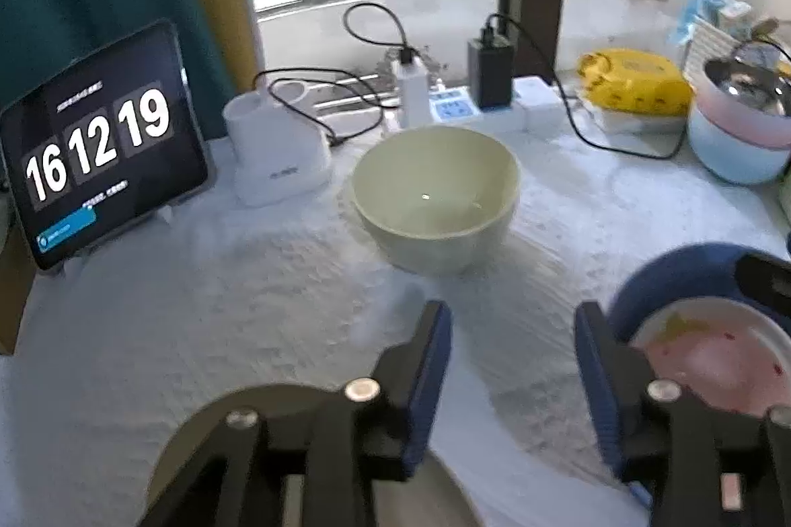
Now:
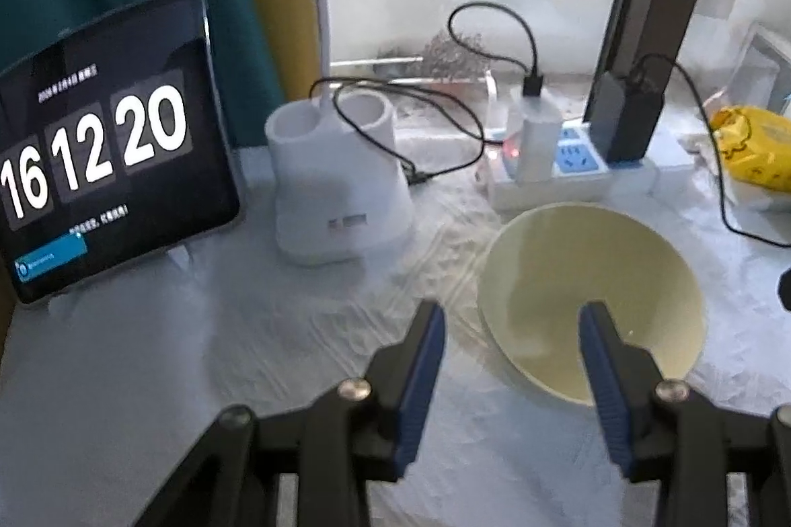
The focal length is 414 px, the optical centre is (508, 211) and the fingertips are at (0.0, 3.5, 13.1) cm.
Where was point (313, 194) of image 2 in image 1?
[259, 156]
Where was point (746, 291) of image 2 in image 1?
[612, 193]
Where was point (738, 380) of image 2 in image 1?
[598, 258]
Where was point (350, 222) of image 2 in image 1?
[286, 173]
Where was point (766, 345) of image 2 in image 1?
[630, 233]
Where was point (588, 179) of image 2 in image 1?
[462, 121]
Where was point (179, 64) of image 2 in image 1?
[161, 74]
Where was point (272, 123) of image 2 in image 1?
[227, 109]
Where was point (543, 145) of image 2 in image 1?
[416, 96]
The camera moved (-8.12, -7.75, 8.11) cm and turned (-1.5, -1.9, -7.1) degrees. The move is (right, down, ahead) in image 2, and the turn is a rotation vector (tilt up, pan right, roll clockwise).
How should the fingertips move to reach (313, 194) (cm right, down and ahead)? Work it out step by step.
Same point in image 1: (259, 156)
Lens distortion: too large to triangulate
Estimated depth ≈ 26.3 cm
Right of the camera ≈ -13.4 cm
Down from the camera ≈ -1.1 cm
Offset = (right, down, depth) - fingertips = (-13.4, -1.1, 26.3) - (0.0, 3.5, 13.1) = (-13.4, -4.6, 13.2) cm
Between the fingers? no
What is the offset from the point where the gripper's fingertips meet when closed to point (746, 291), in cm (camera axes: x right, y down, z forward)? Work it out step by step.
Same point in image 1: (612, 193)
Lens distortion: too large to triangulate
Estimated depth ≈ 28.5 cm
Right of the camera ≈ 19.0 cm
Down from the camera ≈ 6.4 cm
Offset = (right, down, depth) - fingertips = (19.0, 6.4, 28.5) - (0.0, 3.5, 13.1) = (19.0, 2.9, 15.4) cm
Between the fingers? no
